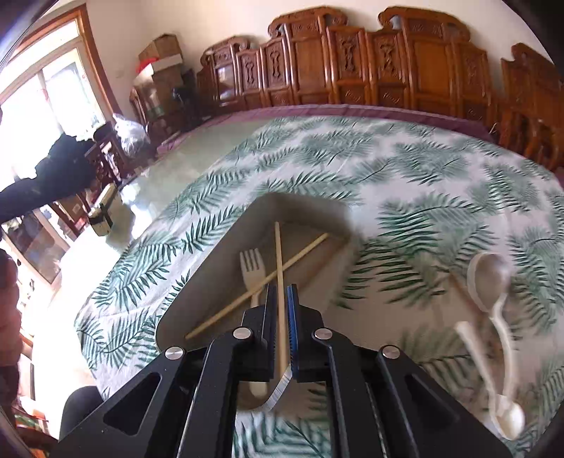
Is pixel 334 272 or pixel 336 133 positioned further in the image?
pixel 336 133

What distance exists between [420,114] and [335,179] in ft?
2.919

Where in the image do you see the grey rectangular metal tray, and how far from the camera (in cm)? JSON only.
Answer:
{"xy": [197, 282], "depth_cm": 19.5}

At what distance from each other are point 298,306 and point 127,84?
2.364 metres

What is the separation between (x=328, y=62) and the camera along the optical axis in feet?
3.033

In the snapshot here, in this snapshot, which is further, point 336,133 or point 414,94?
point 414,94

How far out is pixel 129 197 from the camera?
54.5cm

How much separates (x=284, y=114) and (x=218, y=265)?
3.654ft

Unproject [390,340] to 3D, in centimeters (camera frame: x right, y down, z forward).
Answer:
(9.6, 9.1, 15.9)

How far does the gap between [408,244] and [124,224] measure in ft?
1.866

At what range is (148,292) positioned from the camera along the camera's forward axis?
0.261 meters

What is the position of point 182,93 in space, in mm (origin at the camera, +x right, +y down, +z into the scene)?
(-783, -1144, 1317)

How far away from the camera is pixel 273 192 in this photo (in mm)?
249

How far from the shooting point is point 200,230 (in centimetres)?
32.5

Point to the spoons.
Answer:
(488,278)

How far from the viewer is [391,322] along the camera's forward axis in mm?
169

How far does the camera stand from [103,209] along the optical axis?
41.3 centimetres

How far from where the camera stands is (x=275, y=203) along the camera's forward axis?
25.6 centimetres

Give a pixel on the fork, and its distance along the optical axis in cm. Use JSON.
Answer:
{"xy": [252, 264], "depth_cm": 23.2}
